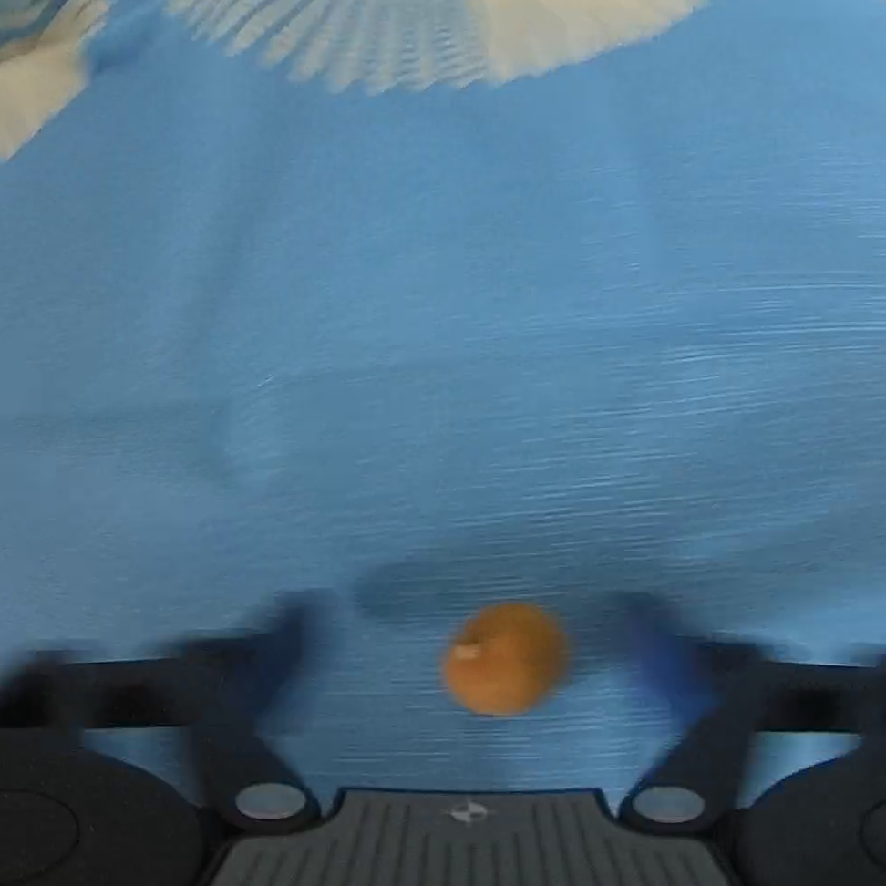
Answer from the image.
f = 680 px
> how wide would u say the yellowish fruit at x=505, y=660 is
No need to be exact.
0.03 m
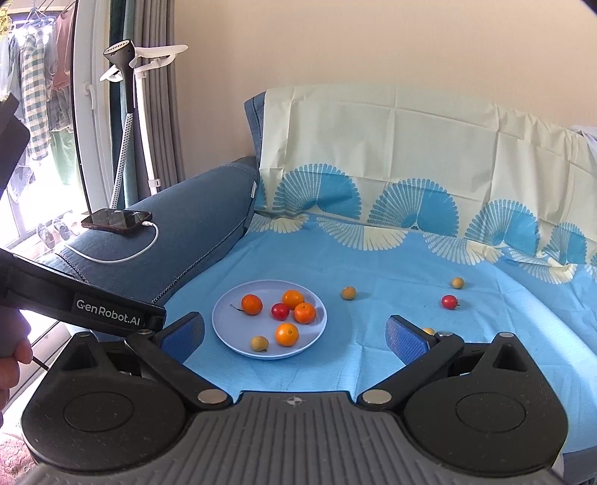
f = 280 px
> how wide would u say the plate is
A: 0.19 m
B: 0.38 m
C: 0.74 m
D: 0.10 m
A
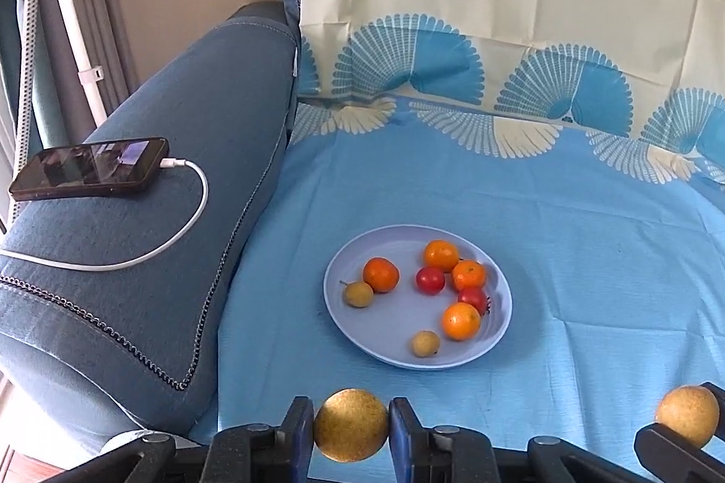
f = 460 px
> how wide would u say the pale blue plate is
A: 0.09 m
B: 0.19 m
C: 0.02 m
D: 0.04 m
B
